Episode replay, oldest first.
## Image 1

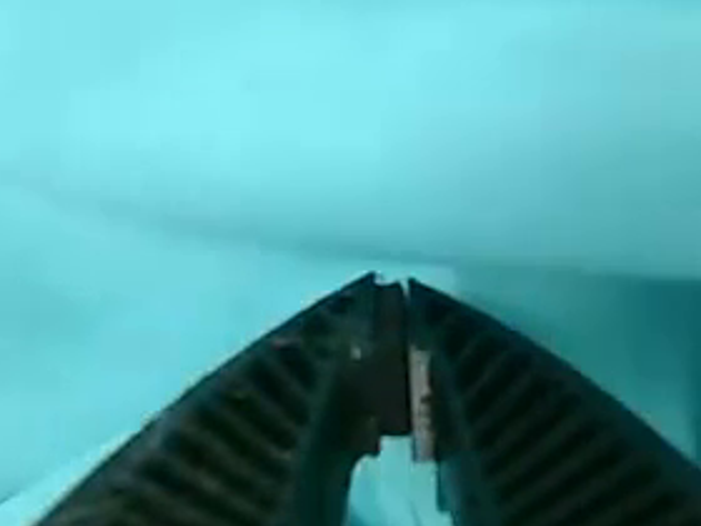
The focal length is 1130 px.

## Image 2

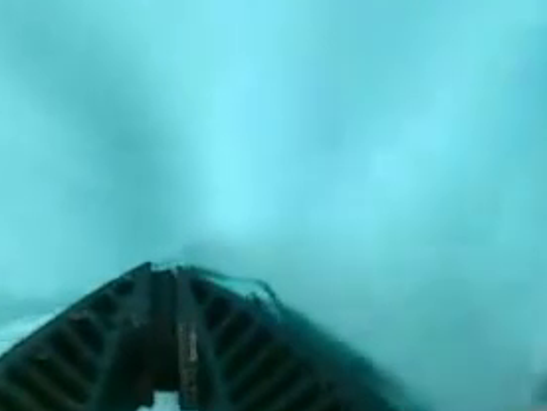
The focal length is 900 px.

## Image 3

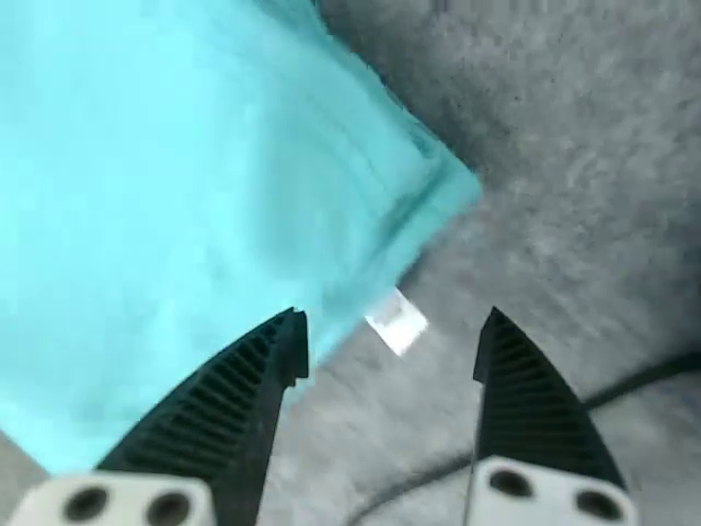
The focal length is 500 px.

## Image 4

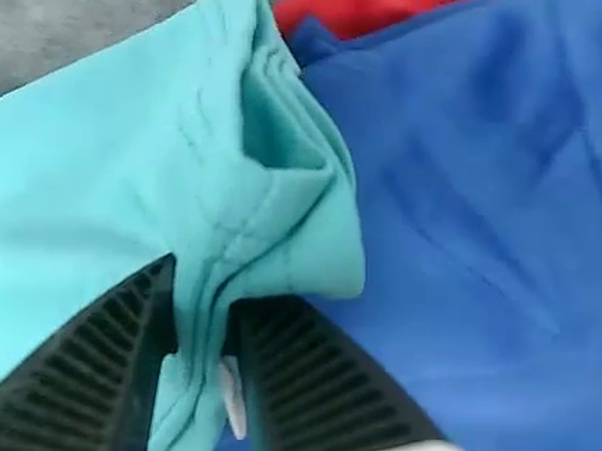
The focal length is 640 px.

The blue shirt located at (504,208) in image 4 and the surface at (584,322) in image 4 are 1.6 inches apart.
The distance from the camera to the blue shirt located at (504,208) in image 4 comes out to 7.9 inches.
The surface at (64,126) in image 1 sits 5.4 inches from the camera.
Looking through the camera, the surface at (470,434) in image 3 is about 6.1 inches away.
